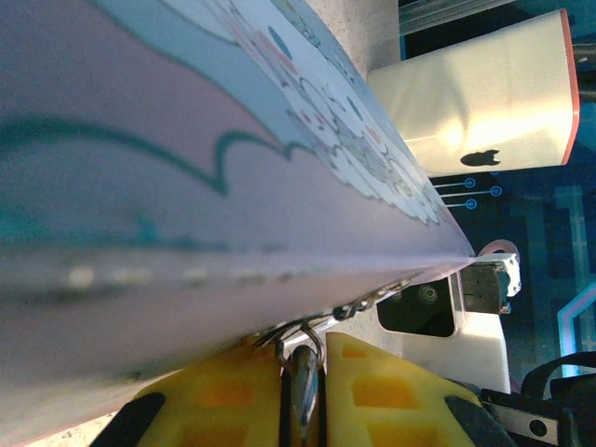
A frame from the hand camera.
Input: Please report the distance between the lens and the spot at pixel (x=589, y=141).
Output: 54.5 centimetres
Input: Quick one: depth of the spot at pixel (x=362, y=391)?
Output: 6.5 centimetres
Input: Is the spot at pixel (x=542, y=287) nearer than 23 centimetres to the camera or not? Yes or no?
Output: no
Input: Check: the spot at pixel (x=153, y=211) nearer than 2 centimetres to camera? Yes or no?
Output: no
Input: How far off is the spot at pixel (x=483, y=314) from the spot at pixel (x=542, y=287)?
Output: 48.7 centimetres
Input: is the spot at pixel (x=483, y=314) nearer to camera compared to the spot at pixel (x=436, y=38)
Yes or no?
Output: yes
